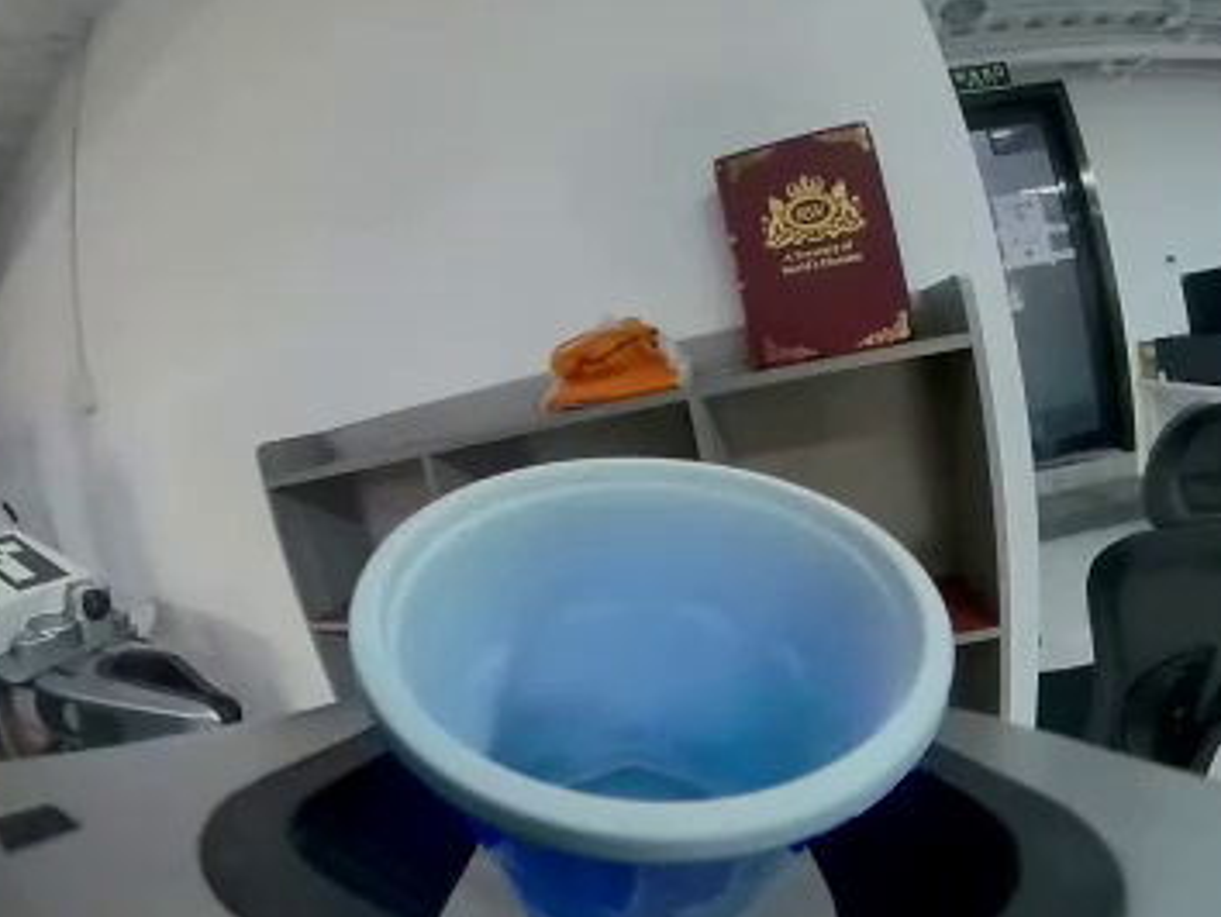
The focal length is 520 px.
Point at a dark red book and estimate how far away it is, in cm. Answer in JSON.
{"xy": [812, 249], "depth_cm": 47.7}
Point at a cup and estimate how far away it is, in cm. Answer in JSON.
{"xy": [646, 673], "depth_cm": 9.9}
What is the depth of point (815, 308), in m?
0.484
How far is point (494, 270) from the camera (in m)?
0.631
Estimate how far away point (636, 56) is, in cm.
54.7
